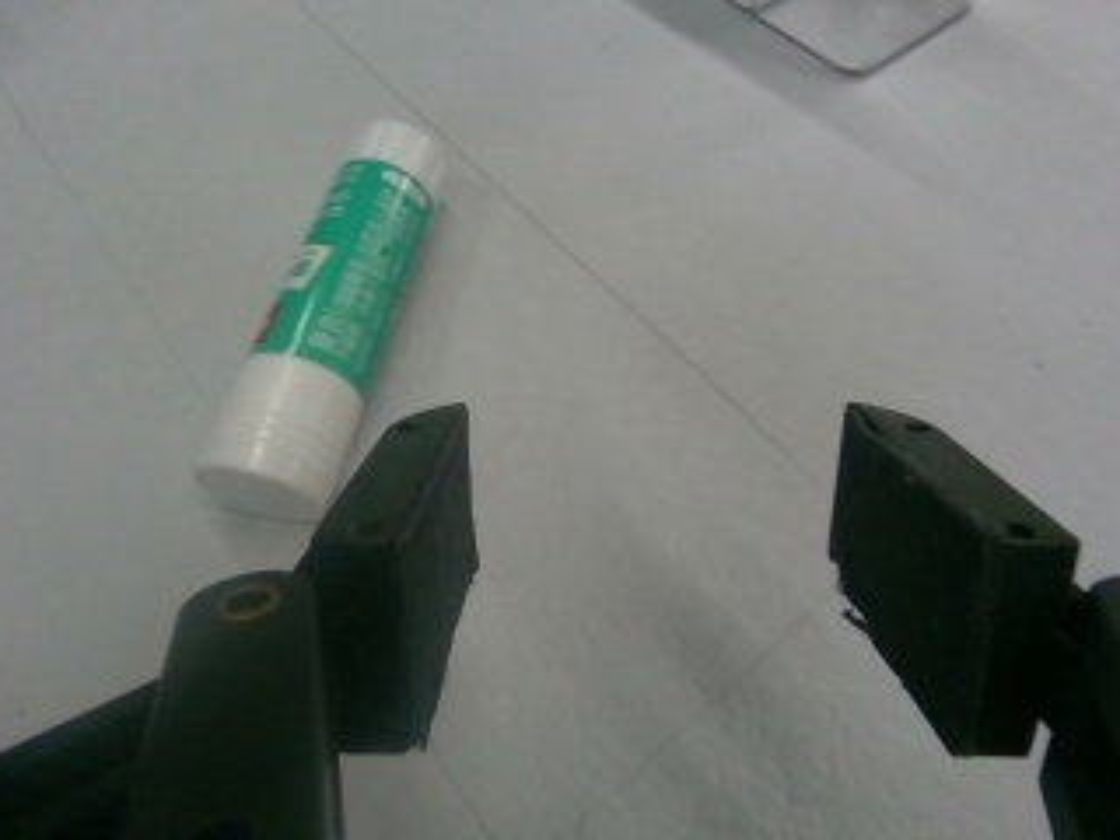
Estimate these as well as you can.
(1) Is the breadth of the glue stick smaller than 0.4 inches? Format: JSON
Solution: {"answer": false}
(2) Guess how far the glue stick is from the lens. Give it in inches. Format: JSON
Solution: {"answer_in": 5.6}
